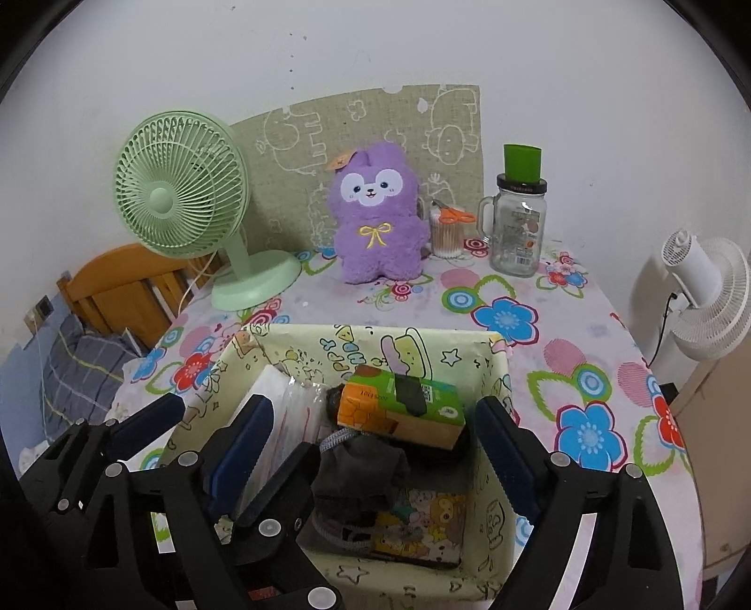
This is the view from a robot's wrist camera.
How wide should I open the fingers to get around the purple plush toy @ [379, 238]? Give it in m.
0.117
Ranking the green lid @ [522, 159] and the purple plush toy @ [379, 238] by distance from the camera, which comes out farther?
purple plush toy
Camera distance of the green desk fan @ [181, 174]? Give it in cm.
25.0
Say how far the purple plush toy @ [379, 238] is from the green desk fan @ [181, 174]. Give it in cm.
27.3
